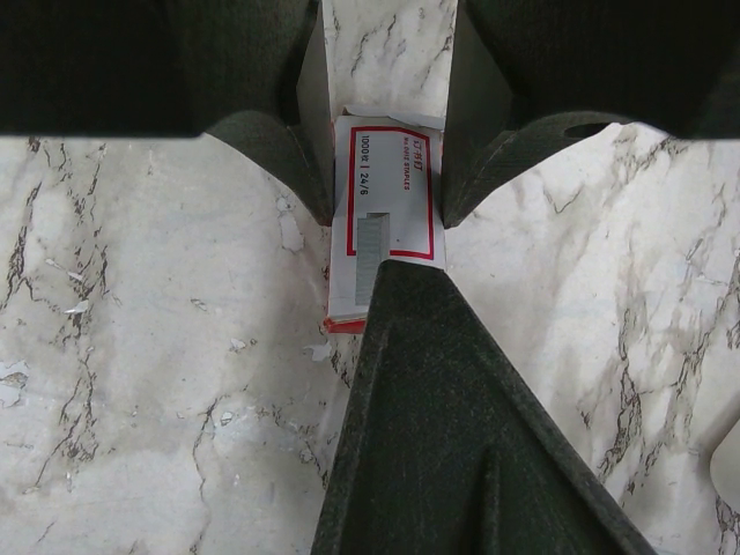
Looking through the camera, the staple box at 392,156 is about 0.14m away.
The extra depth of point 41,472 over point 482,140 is 0.05m.
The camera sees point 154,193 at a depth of 0.15m.
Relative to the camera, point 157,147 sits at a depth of 0.15m.
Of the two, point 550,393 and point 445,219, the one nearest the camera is point 445,219.
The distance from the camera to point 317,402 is 0.16m.
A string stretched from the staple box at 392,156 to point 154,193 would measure 0.08m.
